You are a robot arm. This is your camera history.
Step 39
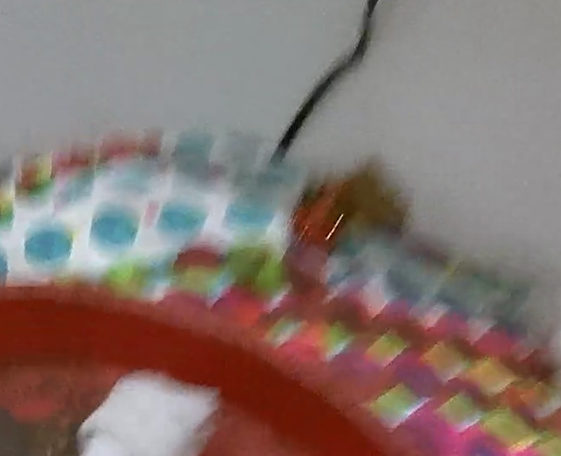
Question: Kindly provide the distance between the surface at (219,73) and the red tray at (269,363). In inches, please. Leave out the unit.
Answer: 8.7

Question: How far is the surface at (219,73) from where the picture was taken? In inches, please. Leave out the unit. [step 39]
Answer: 13.4

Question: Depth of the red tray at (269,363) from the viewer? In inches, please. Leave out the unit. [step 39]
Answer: 7.3

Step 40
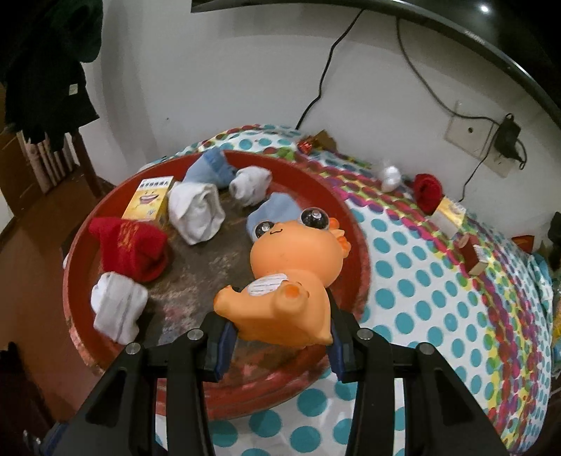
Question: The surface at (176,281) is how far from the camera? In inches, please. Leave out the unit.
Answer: 7.7

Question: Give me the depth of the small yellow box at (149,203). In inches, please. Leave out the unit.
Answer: 8.9

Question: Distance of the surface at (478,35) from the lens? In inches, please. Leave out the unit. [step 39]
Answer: 10.8

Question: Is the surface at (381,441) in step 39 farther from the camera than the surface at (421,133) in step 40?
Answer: nope

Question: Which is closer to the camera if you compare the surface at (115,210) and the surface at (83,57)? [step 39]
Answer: surface at (115,210)

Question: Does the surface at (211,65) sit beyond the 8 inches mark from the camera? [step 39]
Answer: yep

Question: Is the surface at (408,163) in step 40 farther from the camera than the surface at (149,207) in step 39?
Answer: yep

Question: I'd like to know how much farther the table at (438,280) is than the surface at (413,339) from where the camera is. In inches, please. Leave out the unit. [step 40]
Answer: 1.9

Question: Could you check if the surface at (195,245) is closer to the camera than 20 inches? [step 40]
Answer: yep

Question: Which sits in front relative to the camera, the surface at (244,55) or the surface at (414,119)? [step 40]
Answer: surface at (414,119)

